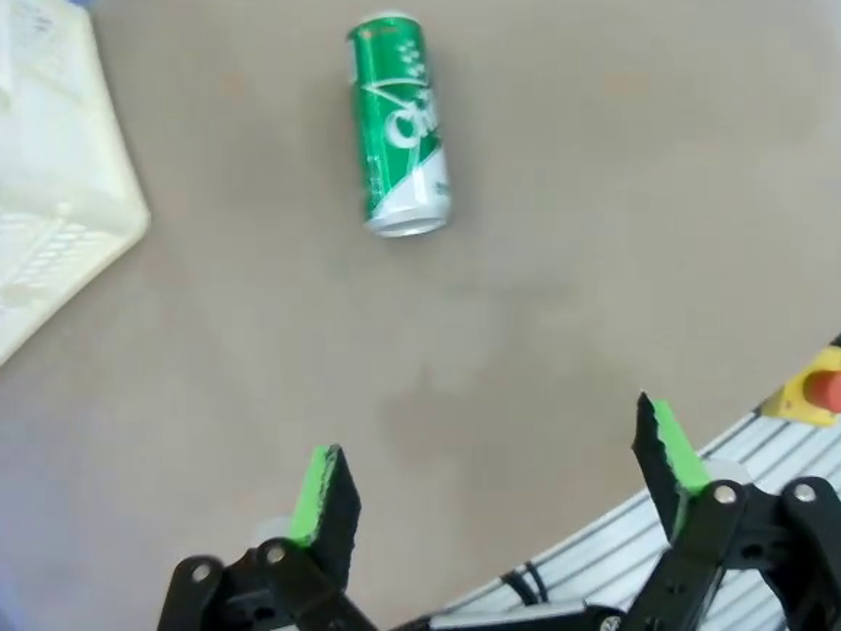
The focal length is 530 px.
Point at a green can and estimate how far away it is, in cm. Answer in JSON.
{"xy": [398, 127], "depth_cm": 28.8}
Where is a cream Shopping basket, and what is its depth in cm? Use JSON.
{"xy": [58, 211], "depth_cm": 24.0}
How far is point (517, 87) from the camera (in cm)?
34.4
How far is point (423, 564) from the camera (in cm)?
32.6
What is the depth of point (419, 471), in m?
0.33
